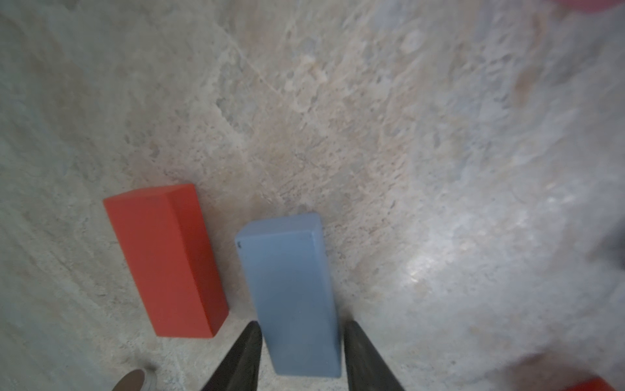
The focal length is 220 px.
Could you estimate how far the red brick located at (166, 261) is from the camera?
The depth is 8.0 cm.
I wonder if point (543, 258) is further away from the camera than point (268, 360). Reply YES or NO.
NO.
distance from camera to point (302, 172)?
It's 7.5 cm away.
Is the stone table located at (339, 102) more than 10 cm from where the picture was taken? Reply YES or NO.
NO.
